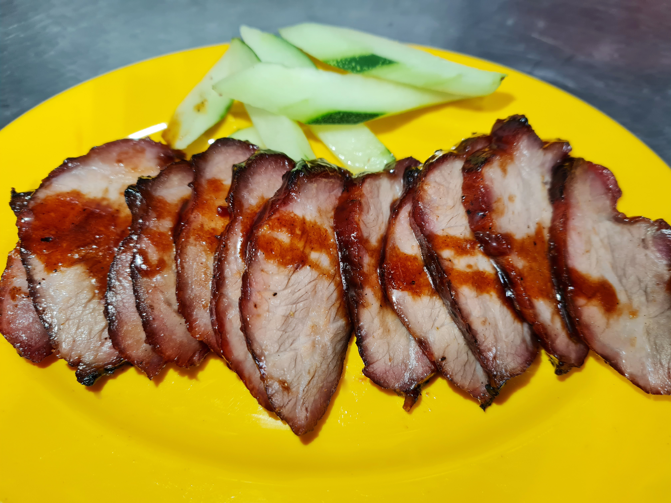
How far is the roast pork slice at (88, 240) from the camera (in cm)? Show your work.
Opposite edges: (146, 138), (80, 382)
Physical size ≈ 8.2 cm
Size in the image = √((146 - 80)² + (382 - 138)²) = 253 px
Focal length ≈ 500 px
Depth = focal length · physical size / size in the image = 500 · 8.2 / 253 = 16.2 cm
